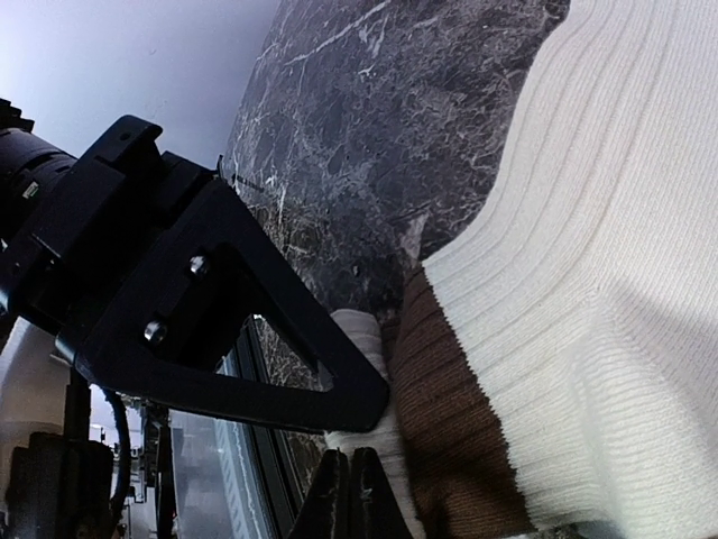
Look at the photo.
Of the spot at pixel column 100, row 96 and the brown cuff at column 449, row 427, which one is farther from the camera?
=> the spot at pixel column 100, row 96
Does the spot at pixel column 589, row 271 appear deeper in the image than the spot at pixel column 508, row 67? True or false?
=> false
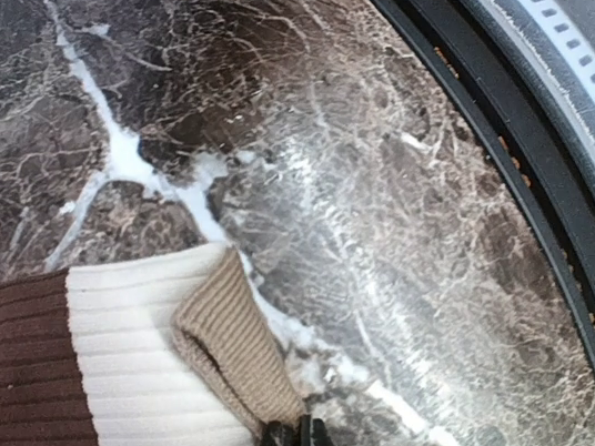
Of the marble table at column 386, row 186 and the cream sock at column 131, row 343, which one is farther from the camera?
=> the marble table
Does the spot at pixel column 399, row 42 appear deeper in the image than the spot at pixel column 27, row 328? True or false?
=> true
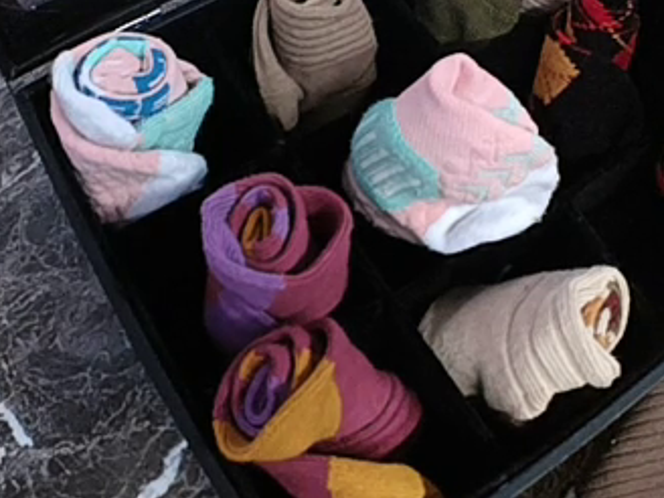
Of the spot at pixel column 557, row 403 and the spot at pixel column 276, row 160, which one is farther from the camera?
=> the spot at pixel column 276, row 160
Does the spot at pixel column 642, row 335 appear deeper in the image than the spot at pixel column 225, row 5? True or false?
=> false
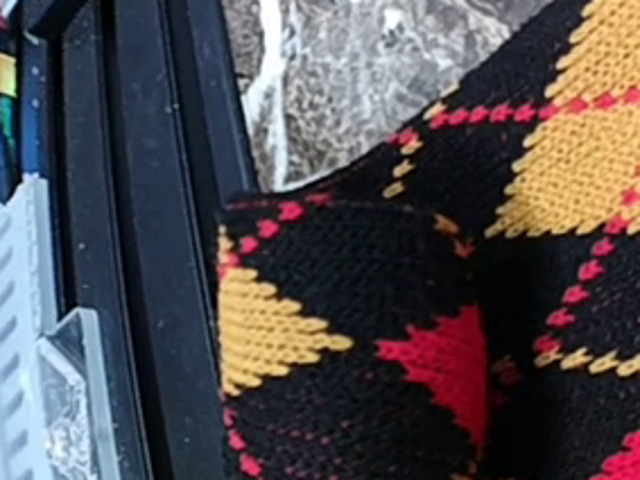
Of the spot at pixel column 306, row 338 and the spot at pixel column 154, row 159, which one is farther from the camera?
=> the spot at pixel column 154, row 159
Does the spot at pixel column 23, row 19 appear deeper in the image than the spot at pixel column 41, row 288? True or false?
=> true
